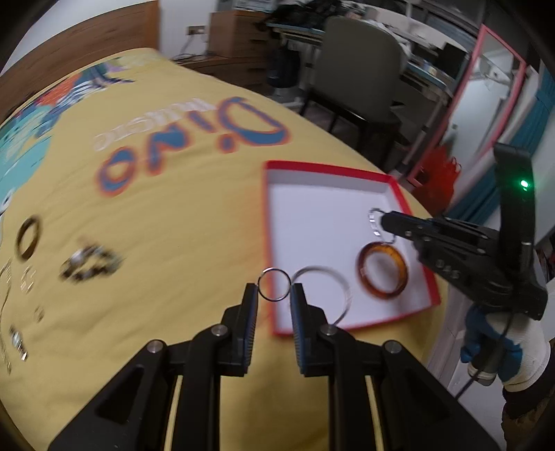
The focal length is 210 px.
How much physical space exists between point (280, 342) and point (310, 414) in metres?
0.08

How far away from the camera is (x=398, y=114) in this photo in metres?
1.08

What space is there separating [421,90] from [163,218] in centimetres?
110.7

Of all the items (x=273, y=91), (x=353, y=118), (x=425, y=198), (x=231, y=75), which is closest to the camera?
(x=353, y=118)

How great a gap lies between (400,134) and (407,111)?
6.95 inches

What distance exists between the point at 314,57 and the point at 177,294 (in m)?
1.91

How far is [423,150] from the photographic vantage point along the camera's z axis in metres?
1.10

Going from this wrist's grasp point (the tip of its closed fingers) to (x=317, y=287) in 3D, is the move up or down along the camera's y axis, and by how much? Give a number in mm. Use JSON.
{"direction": "down", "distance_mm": 23}

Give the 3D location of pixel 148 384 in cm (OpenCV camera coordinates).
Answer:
(-3.9, 4.7, 4.5)

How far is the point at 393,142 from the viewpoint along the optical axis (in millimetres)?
1059

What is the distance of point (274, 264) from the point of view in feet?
0.74

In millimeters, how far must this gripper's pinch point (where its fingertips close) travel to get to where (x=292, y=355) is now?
90

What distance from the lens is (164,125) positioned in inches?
13.14

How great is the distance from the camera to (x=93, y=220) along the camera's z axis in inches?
8.03

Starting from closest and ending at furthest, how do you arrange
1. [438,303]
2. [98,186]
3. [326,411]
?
[326,411]
[438,303]
[98,186]

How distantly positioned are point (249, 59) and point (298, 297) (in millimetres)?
1797

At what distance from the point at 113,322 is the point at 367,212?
346 mm

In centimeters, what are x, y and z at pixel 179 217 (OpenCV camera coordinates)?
(-11.3, -2.0, 23.5)

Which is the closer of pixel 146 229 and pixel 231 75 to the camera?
pixel 146 229

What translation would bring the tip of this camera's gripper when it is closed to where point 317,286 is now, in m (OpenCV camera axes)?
(0.046, 0.021, 0.089)

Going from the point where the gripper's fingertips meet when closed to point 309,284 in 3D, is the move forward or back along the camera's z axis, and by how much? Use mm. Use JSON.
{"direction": "forward", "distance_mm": 89}

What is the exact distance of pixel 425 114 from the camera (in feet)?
3.04

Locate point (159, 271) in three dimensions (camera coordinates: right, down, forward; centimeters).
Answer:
(-11.9, 3.9, 19.5)

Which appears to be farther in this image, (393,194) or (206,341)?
(393,194)

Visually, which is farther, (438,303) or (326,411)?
(438,303)

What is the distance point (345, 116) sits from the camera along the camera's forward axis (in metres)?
0.81

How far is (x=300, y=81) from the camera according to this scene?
146.1cm
